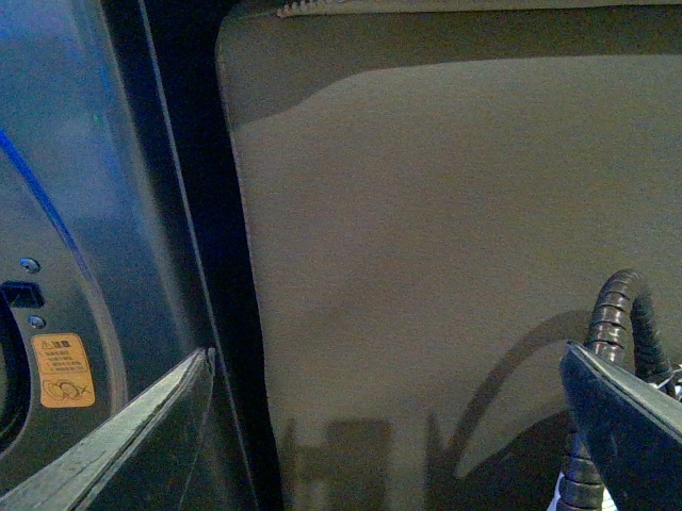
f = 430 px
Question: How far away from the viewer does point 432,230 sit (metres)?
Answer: 0.221 m

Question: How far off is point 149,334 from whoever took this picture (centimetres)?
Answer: 24.0 cm

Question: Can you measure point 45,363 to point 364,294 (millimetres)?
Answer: 201 mm

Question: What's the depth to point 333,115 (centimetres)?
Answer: 19.7 cm

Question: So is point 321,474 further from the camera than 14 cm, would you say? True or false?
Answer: true

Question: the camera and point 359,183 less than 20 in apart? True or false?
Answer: true

